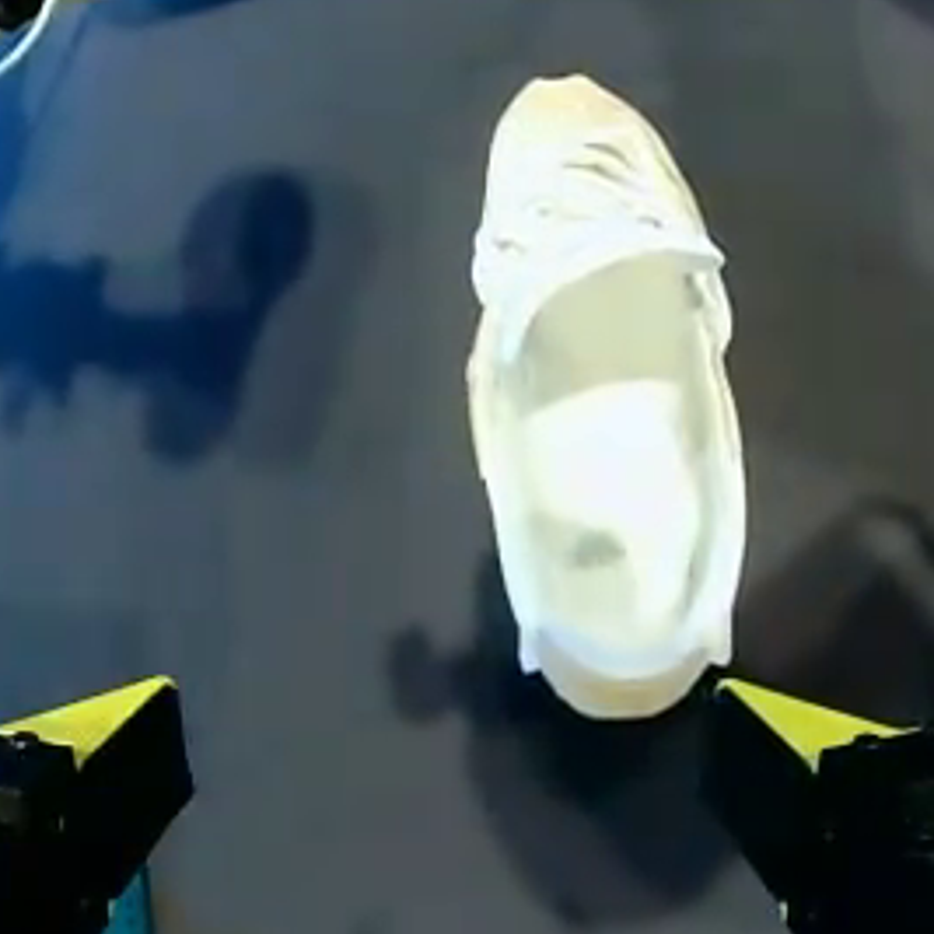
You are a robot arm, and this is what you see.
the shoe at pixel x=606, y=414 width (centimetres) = 8.8
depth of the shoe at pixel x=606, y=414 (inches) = 11.7
